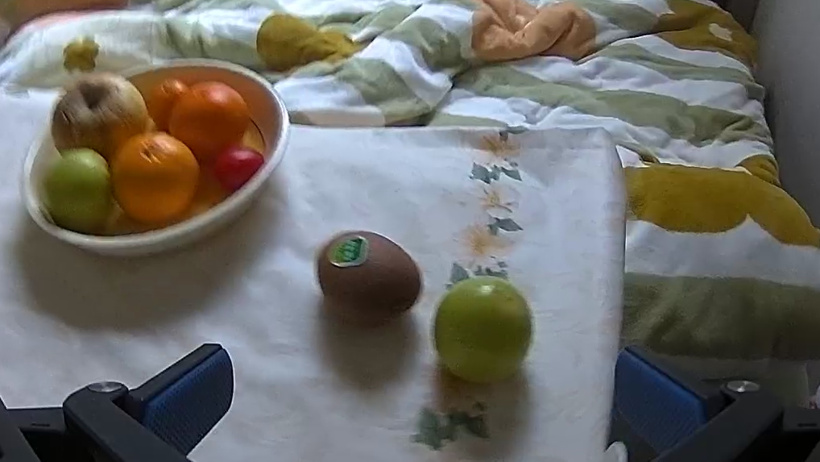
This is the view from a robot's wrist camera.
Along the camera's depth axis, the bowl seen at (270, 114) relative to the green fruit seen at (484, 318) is farther.
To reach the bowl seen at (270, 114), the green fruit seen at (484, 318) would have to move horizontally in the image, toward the left.
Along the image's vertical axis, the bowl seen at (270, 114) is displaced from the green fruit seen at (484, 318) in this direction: up.
